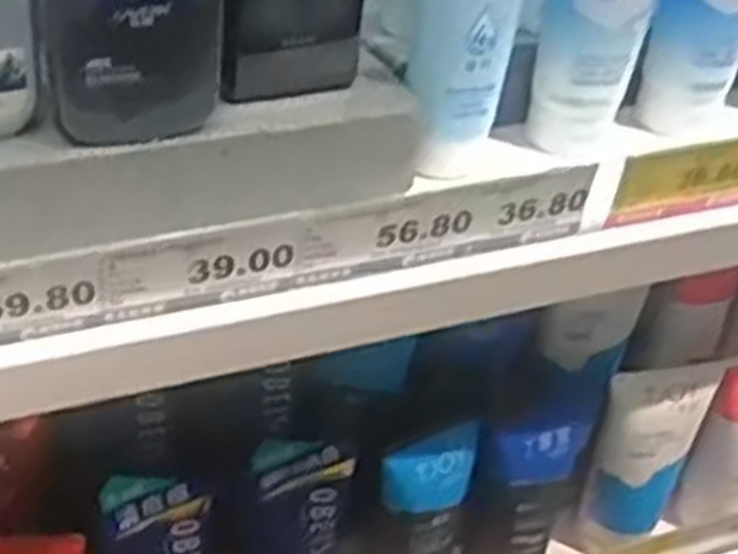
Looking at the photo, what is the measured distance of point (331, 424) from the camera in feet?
2.081

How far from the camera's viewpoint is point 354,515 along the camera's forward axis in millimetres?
678

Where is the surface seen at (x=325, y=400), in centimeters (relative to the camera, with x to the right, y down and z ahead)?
(-2.6, 7.1, 62.8)

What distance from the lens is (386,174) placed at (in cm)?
53.7

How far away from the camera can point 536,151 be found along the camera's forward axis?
57.7cm

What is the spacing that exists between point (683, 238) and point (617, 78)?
0.275 ft

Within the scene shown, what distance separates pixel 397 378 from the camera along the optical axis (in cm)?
63.5

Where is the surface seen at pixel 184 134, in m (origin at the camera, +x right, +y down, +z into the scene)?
(-0.081, -0.062, 0.468)

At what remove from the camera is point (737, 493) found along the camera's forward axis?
75.8 centimetres

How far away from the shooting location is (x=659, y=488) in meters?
0.714

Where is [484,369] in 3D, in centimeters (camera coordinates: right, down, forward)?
(6.8, 5.7, 69.3)

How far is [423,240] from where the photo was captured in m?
0.486

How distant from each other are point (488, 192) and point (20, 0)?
0.214 m

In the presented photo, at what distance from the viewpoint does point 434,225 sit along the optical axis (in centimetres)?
48.5

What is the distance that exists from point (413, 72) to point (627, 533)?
0.370m
